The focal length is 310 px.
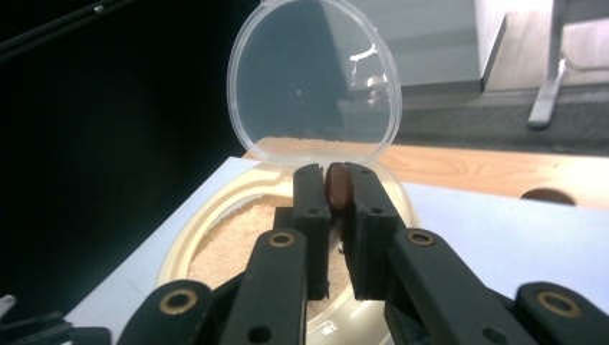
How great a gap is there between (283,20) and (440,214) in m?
0.276

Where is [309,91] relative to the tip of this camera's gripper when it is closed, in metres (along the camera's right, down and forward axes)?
(-0.005, -0.068, 0.126)

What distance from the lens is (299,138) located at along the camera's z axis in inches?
10.36

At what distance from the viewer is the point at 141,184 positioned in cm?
113.0

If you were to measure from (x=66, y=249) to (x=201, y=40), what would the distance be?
0.878 m

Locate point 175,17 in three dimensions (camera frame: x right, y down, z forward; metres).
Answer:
(-0.475, -0.572, 1.152)

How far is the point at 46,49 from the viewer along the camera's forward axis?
893 mm

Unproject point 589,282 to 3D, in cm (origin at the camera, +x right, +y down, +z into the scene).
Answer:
(24.1, 9.3, 26.2)

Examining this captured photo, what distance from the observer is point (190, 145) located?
4.104 feet

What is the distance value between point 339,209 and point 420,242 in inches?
1.10

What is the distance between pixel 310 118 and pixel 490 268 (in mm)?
228

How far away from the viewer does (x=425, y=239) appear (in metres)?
0.071

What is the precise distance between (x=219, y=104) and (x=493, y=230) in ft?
3.919

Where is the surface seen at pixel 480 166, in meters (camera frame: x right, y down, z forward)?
(0.241, -0.008, 0.425)

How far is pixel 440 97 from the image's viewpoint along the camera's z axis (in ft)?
5.808

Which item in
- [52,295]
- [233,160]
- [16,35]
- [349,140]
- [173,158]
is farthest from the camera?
[173,158]

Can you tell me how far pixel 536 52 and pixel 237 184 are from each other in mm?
2092

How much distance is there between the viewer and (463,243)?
1.084 feet

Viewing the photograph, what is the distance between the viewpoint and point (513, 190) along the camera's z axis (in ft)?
1.230

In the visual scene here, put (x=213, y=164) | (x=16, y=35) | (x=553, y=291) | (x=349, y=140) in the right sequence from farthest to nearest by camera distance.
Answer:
(x=213, y=164)
(x=16, y=35)
(x=349, y=140)
(x=553, y=291)

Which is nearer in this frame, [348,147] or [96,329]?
[348,147]

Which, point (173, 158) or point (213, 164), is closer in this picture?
point (173, 158)

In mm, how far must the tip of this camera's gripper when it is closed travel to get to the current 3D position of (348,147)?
124

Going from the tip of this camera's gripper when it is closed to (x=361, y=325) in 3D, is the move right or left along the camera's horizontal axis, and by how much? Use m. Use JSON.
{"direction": "right", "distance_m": 0.020}

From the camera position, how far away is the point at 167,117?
117.5 centimetres

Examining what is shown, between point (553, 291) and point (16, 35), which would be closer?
point (553, 291)

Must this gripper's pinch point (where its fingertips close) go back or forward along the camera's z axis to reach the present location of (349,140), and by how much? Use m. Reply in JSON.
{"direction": "forward", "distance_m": 0.116}
